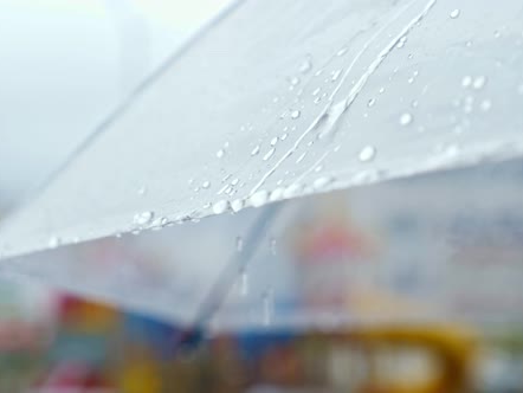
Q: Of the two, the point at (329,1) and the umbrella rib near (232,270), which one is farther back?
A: The umbrella rib near (232,270)
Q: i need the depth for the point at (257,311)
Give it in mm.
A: 733 mm
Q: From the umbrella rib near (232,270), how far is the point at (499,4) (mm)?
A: 323 mm
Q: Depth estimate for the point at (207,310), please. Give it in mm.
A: 707 mm
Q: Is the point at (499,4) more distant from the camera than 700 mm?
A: No
